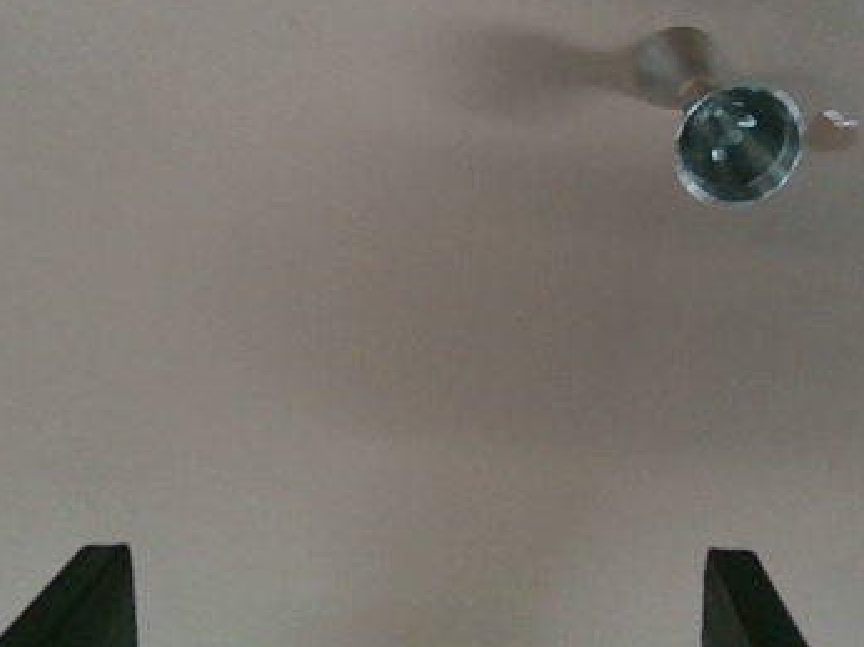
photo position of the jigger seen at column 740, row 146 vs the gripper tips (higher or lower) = Higher
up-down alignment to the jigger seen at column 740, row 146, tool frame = Up 8.0 cm
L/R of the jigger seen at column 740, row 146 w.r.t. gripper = Right
